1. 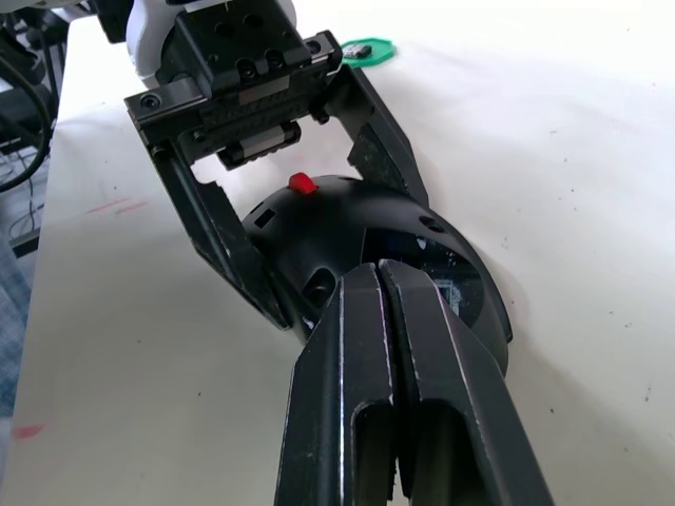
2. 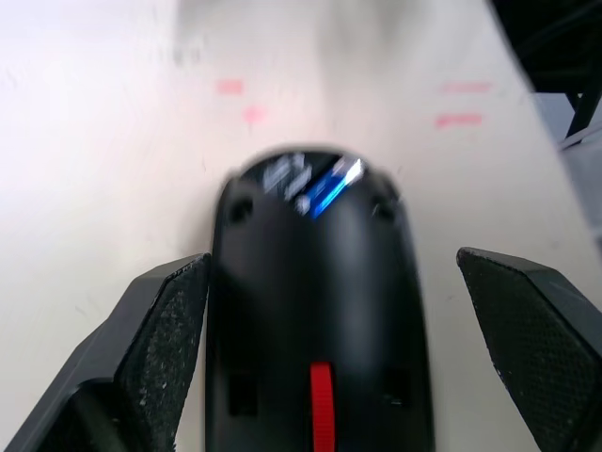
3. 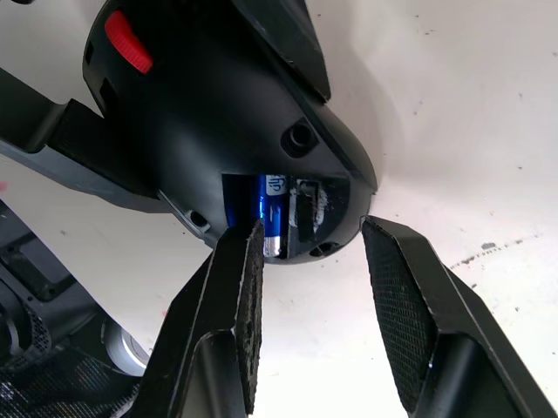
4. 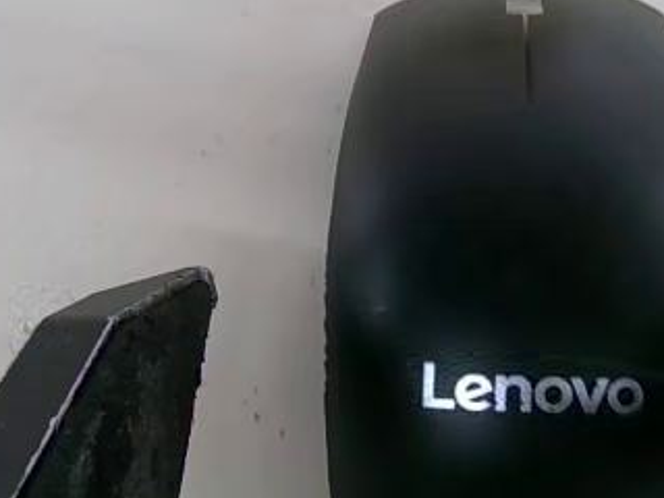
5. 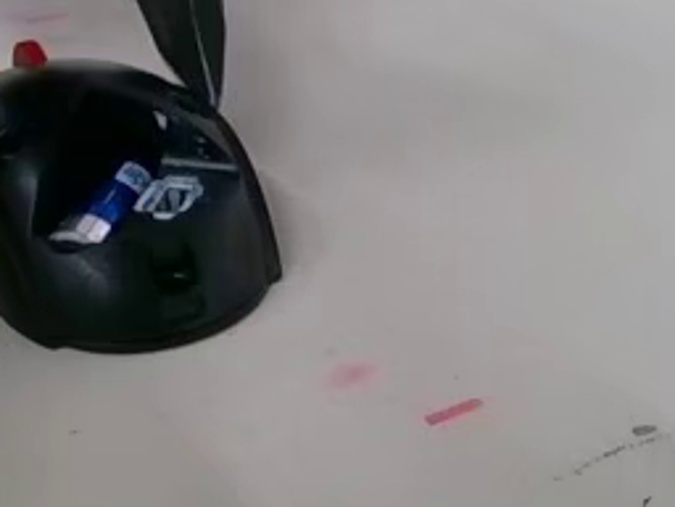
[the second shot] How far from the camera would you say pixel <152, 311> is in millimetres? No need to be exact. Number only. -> 64
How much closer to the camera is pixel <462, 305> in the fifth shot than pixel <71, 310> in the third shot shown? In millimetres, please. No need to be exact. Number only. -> 99
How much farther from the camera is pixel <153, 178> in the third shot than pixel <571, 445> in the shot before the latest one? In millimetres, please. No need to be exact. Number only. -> 21
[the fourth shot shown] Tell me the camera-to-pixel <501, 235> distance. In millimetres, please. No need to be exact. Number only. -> 101
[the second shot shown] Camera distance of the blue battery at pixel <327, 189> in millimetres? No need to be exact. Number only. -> 111
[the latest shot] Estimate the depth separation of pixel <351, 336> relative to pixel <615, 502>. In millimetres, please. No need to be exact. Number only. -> 37
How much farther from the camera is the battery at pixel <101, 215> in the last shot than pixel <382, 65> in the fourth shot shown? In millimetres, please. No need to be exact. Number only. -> 72
